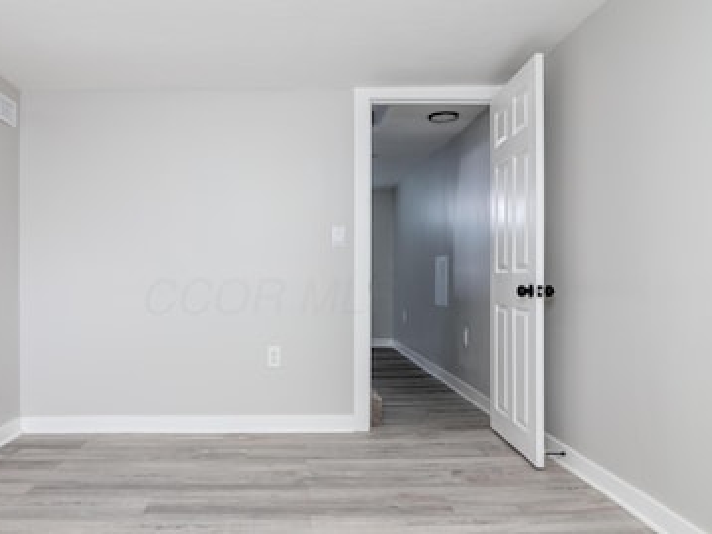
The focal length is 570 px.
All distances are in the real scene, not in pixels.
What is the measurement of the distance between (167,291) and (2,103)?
140 cm

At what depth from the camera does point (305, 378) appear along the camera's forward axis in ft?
11.3

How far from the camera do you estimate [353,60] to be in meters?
3.04

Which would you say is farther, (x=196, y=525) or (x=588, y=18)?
(x=588, y=18)

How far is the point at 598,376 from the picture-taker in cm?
268

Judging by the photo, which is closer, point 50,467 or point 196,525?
point 196,525

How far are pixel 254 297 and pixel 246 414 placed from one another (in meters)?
0.72

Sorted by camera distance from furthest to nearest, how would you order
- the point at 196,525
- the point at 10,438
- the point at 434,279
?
the point at 434,279 > the point at 10,438 > the point at 196,525

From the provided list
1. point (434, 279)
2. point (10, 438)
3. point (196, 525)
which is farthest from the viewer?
point (434, 279)

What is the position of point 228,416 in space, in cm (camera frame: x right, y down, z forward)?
(-79, 92, 336)

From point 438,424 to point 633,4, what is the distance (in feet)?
7.95

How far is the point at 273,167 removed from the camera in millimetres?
3452

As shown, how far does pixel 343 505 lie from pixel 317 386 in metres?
1.18

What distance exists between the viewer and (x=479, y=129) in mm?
4373

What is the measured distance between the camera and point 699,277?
2.06 metres

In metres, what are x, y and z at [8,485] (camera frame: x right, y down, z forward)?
(-1.56, 0.99, 2.32)

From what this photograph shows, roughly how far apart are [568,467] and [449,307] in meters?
2.39

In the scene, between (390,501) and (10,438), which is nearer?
(390,501)

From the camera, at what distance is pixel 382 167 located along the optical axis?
6340 mm

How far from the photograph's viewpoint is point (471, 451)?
3.12 metres

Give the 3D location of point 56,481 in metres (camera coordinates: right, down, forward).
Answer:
(-1.38, 0.99, 2.40)

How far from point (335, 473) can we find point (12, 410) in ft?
6.44

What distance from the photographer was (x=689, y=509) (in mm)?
2082
